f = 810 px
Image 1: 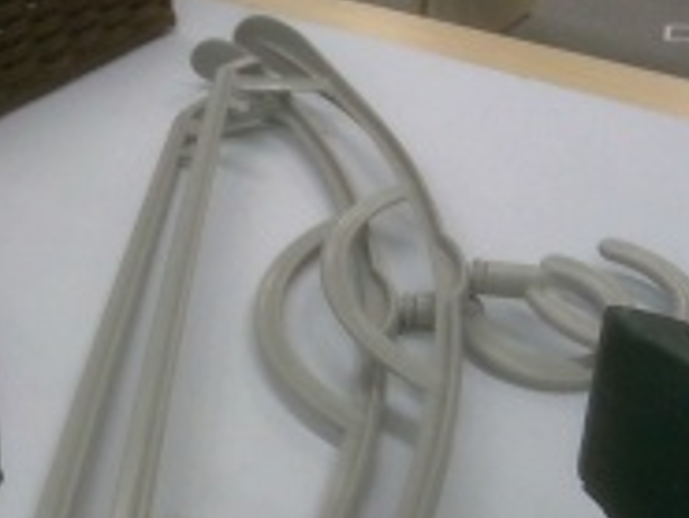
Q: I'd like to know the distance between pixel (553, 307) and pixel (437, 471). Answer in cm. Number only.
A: 8.2
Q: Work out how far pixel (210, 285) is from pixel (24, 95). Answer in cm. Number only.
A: 19.8
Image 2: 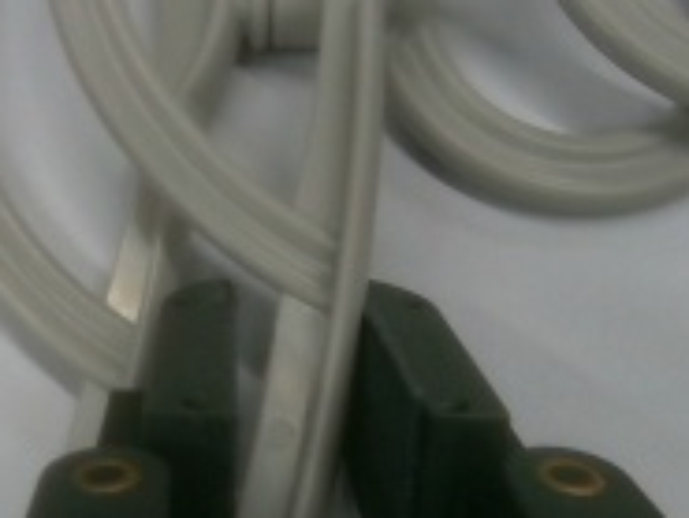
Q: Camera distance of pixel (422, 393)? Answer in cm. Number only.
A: 7.2
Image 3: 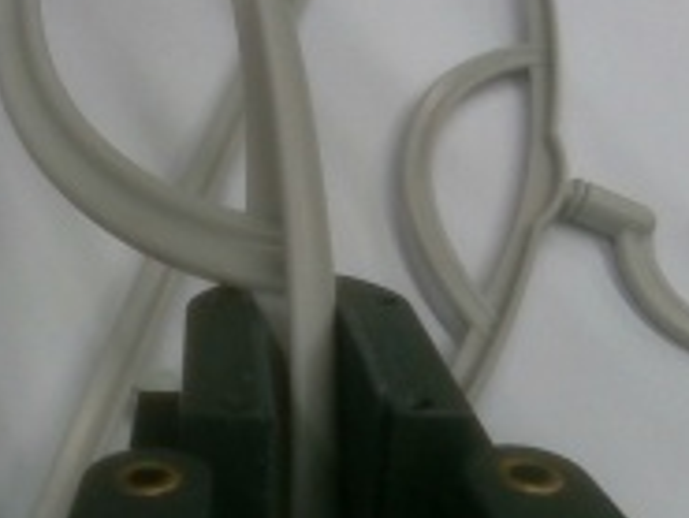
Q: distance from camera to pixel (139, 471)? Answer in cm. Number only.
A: 6.6
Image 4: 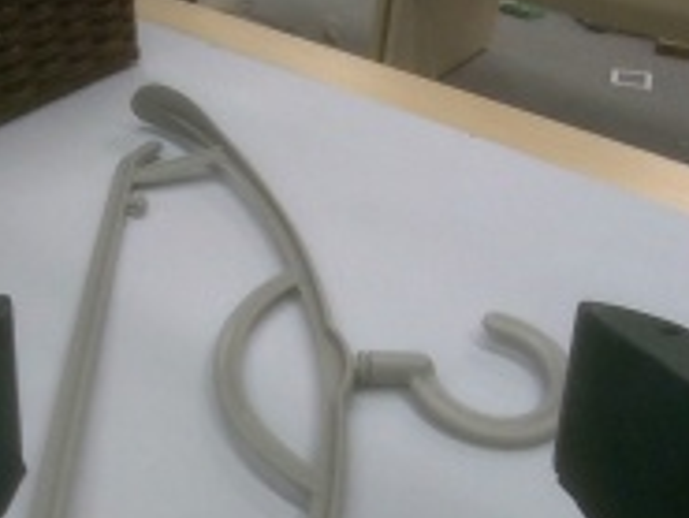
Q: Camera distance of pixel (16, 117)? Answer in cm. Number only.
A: 44.9
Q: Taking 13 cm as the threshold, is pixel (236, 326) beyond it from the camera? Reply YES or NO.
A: YES
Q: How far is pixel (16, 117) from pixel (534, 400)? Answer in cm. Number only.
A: 32.2
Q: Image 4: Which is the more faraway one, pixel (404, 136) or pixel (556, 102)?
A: pixel (556, 102)
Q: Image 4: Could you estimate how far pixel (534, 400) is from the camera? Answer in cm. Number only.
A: 31.3
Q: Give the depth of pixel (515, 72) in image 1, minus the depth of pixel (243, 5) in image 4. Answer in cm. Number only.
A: -193.2
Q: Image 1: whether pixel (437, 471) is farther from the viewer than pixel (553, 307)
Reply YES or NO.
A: NO
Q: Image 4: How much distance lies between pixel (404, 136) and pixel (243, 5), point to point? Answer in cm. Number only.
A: 211.8
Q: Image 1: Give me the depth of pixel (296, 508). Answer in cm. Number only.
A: 23.7
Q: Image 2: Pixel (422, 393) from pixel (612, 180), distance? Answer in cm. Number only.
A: 6.6
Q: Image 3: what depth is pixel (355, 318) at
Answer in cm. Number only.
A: 8.9
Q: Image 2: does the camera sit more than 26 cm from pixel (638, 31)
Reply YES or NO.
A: NO
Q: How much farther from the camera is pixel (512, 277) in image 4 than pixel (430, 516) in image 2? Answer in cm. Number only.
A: 30.2
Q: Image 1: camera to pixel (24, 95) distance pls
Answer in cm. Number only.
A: 43.1
